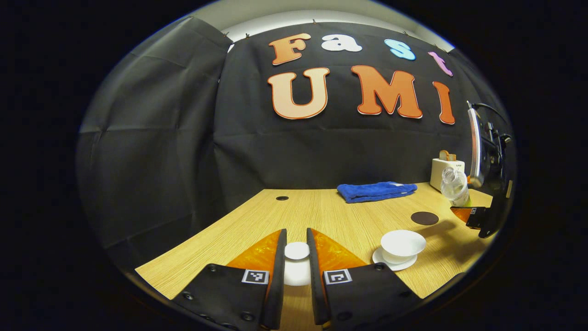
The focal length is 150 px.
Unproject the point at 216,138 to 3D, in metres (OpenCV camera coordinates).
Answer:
(-0.387, -0.164, 0.640)

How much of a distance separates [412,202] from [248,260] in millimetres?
571

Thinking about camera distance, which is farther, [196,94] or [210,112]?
[210,112]

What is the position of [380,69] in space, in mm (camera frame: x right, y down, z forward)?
(422, -556, 474)

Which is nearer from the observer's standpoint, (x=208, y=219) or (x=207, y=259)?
(x=207, y=259)

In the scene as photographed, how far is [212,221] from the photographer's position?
0.572 metres

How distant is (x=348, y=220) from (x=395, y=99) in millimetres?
639

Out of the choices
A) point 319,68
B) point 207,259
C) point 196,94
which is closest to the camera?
point 207,259

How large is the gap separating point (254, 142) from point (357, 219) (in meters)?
0.596

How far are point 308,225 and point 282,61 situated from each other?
86.3 cm

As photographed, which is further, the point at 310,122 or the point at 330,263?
the point at 310,122

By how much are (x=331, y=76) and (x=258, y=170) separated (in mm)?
657

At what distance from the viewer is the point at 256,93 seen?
66.3 cm

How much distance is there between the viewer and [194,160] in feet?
1.653

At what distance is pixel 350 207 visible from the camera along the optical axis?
479mm

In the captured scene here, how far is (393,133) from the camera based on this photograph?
552 mm

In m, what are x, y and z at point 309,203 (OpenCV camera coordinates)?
(0.054, 0.155, 0.542)

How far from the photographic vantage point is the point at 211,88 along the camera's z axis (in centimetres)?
54.6

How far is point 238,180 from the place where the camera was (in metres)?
0.719

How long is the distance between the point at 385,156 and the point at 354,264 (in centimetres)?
65.7

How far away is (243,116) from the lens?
2.199 ft

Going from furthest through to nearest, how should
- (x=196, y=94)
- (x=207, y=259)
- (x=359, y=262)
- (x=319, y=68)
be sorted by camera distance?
(x=319, y=68), (x=196, y=94), (x=207, y=259), (x=359, y=262)

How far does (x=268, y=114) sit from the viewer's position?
0.672m
